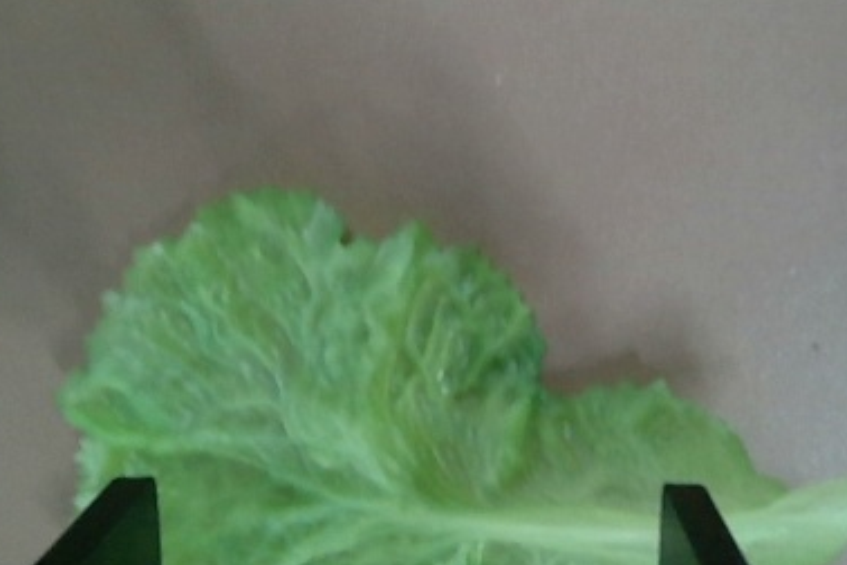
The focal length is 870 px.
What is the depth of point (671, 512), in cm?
13.7
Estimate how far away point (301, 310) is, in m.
0.190
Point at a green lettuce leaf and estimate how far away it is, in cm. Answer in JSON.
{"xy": [341, 418], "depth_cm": 18.7}
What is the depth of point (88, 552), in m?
0.123
